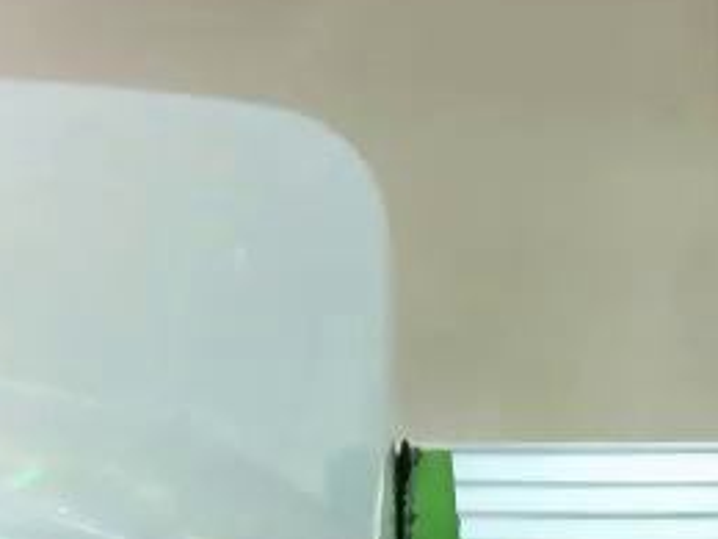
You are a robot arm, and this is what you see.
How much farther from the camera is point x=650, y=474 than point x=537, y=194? Relative to point x=537, y=194, point x=650, y=474 is further back by 10.0 centimetres.
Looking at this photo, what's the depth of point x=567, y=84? Looking through the camera, point x=567, y=84 is about 31.7 centimetres away.
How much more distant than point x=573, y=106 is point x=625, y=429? Along the optical axis, point x=625, y=429 is offset behind point x=573, y=106 by 7.7 centimetres.
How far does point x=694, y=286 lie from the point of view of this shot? The distance between the lens and point x=694, y=286 is 35.3 centimetres.
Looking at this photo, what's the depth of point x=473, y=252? The camera sees point x=473, y=252 at a depth of 36.0 centimetres.
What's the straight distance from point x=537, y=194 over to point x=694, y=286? Between point x=537, y=194 and point x=694, y=286, the distance is 6.9 centimetres.
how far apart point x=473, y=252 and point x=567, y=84 Point x=473, y=252 and point x=567, y=84 are 7.4 centimetres apart.
